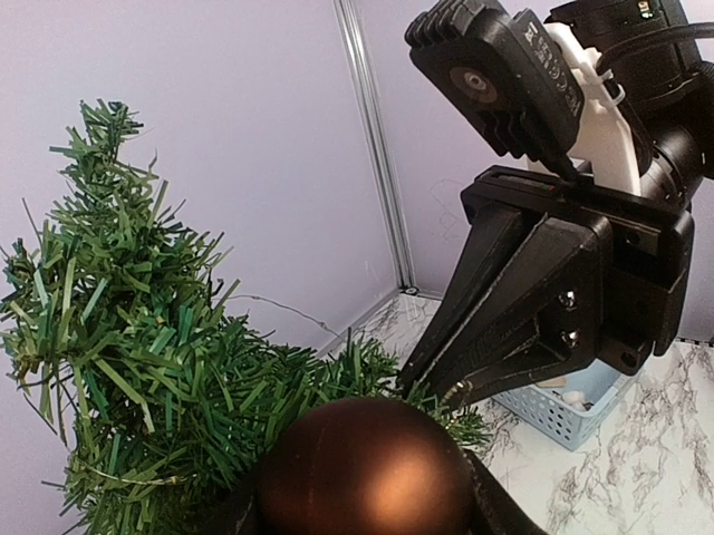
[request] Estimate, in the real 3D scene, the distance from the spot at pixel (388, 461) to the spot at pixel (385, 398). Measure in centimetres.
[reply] Roughly 1.8cm.
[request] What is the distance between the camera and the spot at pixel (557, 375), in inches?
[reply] I'd estimate 5.4in.
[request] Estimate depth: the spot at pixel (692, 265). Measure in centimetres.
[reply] The spot at pixel (692, 265) sits about 48.7cm away.
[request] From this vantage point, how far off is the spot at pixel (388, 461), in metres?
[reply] The spot at pixel (388, 461) sits about 0.063m away.
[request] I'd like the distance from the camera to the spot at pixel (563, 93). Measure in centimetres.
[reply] Approximately 8.6cm.
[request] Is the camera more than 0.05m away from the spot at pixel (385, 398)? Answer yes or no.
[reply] Yes
